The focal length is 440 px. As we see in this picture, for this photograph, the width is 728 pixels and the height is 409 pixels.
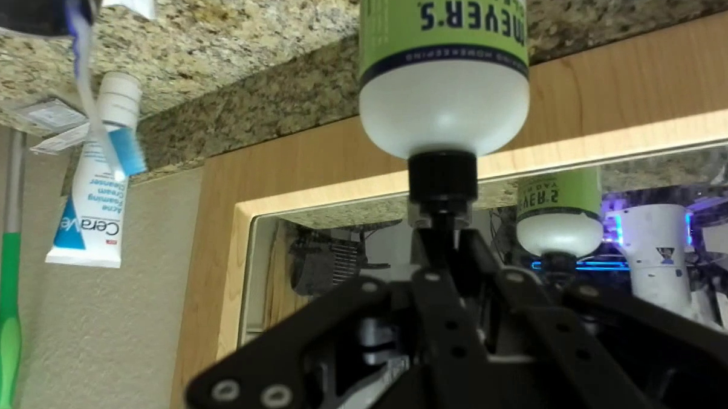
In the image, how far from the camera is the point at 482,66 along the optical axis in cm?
15.2

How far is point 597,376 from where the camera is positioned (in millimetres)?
80

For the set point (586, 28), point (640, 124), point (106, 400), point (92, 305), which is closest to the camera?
point (640, 124)

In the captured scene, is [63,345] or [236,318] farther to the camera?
[63,345]

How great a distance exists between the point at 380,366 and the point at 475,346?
0.041 m

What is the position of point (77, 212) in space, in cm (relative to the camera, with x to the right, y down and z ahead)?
(-25.9, 0.7, 40.7)

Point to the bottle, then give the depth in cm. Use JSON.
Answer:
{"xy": [445, 102], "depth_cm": 15.3}

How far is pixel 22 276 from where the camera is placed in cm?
60.2

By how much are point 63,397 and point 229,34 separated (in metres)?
0.448

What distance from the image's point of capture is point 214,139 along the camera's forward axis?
1.504 ft

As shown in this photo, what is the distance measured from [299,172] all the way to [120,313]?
28.3 centimetres

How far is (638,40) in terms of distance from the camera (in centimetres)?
25.9

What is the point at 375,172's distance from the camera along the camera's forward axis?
1.108 ft

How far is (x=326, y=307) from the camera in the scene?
110 millimetres

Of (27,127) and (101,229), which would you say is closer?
(101,229)

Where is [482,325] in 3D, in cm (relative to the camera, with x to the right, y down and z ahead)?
(3.7, 3.8, 13.6)

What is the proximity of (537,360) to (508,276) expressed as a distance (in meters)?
0.036

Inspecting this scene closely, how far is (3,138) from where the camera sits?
0.599 meters
